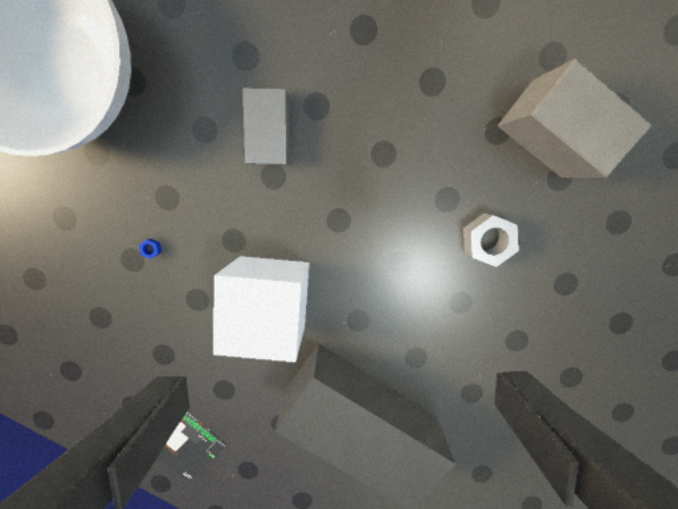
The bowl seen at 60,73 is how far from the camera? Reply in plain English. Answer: The bowl seen at 60,73 sits about 9.3 inches away.
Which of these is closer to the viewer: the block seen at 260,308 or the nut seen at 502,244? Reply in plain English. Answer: It looks like the block is nearer.
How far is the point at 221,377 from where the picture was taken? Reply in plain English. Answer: 11.4 inches or so.
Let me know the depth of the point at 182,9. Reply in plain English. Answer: It's roughly 9.1 inches from the lens.
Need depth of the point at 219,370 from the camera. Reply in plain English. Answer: The depth is 11.3 inches.
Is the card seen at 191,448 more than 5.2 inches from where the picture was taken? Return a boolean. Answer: True
